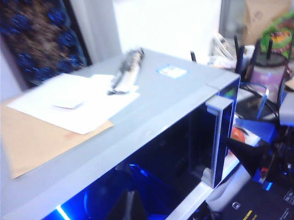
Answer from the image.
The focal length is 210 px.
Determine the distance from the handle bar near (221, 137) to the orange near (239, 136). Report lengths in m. About 0.22 metres apart.
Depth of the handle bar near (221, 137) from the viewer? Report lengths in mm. It's roughly 396 millimetres from the lens.
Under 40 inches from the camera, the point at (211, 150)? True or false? true
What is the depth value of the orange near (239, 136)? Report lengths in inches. Roughly 23 inches from the viewpoint.
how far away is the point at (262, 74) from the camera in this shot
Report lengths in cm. I'd say 80 centimetres.
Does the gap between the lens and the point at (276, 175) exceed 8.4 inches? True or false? true
